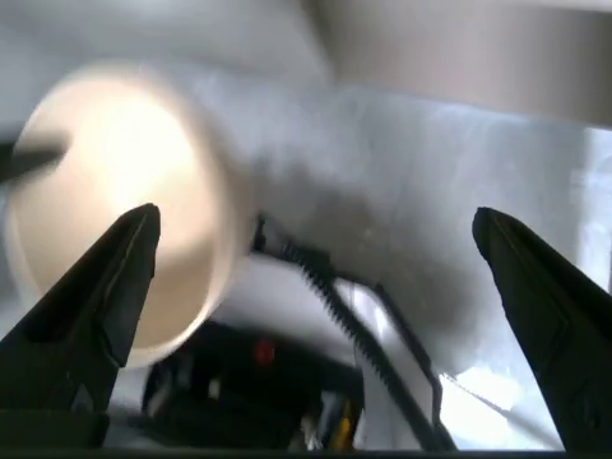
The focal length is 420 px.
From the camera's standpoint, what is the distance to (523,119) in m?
0.65

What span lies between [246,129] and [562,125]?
517 millimetres

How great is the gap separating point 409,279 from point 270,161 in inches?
12.93

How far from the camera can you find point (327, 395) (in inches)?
22.50

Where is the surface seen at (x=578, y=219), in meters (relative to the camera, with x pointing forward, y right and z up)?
(0.643, 0.412, 0.015)

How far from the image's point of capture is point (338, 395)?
0.57 meters

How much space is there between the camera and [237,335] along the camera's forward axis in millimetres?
587

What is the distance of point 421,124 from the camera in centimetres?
69.4

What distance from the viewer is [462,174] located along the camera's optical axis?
684 millimetres

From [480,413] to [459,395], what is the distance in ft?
0.14

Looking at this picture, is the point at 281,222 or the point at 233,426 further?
the point at 281,222

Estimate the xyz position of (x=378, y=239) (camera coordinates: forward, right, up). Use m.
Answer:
(0.733, 0.126, -0.016)

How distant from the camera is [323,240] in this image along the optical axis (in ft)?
2.50

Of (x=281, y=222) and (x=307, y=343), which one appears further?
(x=281, y=222)

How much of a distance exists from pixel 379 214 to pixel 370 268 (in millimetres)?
96

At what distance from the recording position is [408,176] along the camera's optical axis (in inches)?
27.92

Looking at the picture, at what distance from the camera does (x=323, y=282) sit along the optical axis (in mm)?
555

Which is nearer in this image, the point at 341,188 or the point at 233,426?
the point at 233,426

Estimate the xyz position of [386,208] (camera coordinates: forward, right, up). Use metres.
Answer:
(0.725, 0.140, 0.036)

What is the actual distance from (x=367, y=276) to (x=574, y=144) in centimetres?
37.4

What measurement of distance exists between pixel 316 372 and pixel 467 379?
0.995 ft
